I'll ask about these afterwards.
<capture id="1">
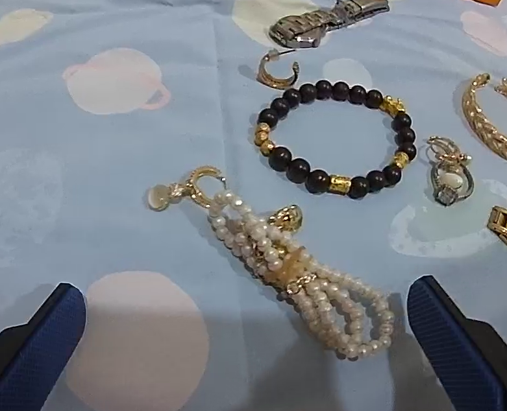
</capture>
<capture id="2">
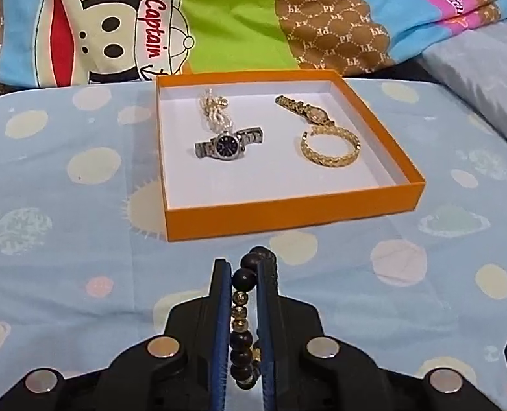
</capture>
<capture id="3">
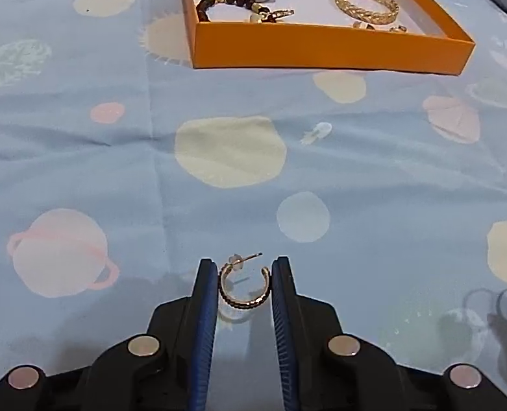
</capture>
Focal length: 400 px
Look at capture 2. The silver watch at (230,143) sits 34.9 centimetres from the camera.
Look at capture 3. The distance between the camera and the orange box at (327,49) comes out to 23.0 centimetres.
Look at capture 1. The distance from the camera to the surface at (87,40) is 17.0 centimetres.
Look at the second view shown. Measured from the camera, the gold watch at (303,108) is 41.2 centimetres away.
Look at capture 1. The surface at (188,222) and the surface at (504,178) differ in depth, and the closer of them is the surface at (188,222).
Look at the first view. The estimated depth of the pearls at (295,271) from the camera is 11.9 centimetres.
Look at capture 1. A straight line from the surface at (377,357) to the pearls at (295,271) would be 4.0 centimetres long.
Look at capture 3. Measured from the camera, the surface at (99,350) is 13.4 centimetres away.
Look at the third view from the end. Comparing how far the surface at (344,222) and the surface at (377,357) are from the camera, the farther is the surface at (344,222).
